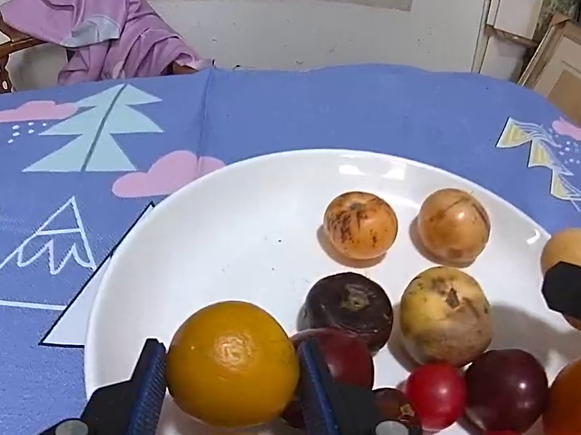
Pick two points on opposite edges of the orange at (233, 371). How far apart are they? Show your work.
Actual span ≈ 3.5 cm
Edges: (233, 301), (233, 427)
Span in the image = 427 − 301 = 126 px
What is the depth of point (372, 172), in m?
0.25
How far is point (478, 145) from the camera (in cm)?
34.0
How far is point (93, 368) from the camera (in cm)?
14.5
